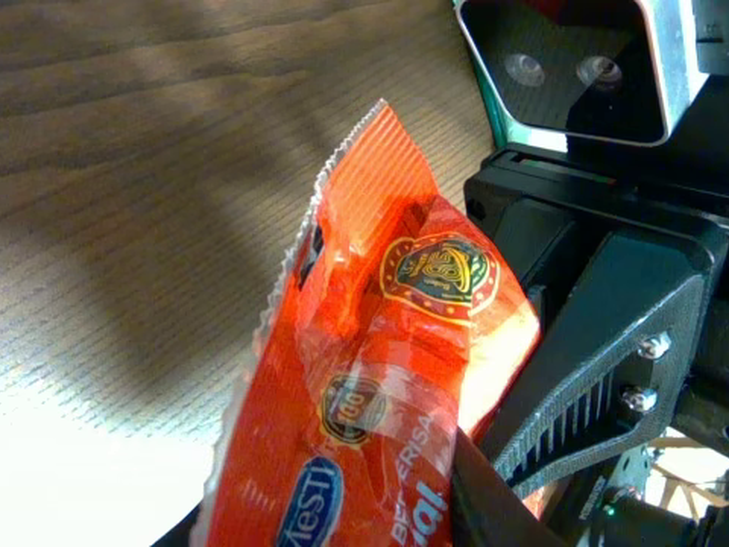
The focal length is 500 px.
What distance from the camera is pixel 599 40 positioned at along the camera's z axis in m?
0.095

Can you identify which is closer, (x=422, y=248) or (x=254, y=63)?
(x=422, y=248)

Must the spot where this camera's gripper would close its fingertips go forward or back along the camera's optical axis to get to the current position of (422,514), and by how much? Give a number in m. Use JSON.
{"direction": "back", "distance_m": 0.029}

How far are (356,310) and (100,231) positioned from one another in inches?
5.06

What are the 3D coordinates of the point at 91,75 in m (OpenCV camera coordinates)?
(-0.095, -0.069, 0.169)

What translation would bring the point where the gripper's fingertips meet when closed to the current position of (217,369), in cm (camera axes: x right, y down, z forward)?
(-5.9, 0.7, 11.1)

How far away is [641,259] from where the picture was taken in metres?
0.110

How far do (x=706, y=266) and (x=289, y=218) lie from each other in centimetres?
16.3

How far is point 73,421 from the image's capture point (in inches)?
6.65

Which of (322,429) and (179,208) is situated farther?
(179,208)

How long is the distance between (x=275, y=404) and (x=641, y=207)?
3.95 inches

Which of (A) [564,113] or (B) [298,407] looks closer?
(B) [298,407]

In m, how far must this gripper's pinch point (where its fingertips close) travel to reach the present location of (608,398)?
0.074

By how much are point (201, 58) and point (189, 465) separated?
6.48 inches

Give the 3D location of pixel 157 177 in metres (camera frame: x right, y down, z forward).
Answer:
(-0.079, -0.037, 0.185)

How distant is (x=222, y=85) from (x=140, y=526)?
17.7cm

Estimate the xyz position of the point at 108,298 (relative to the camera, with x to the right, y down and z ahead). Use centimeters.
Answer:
(-9.3, 0.9, 17.5)

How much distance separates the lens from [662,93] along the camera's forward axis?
95 millimetres

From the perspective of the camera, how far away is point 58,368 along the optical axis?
165mm

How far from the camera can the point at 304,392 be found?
0.247ft

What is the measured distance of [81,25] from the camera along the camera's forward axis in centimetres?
16.5

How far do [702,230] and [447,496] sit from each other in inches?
3.46

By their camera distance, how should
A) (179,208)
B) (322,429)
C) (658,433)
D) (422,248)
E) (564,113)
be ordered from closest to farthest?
1. (322,429)
2. (422,248)
3. (564,113)
4. (658,433)
5. (179,208)

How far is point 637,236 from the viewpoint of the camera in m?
0.114

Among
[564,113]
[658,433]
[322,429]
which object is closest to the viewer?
[322,429]

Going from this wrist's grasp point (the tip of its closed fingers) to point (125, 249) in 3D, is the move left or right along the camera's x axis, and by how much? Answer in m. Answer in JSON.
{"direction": "left", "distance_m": 0.085}

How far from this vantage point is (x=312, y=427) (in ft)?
0.237
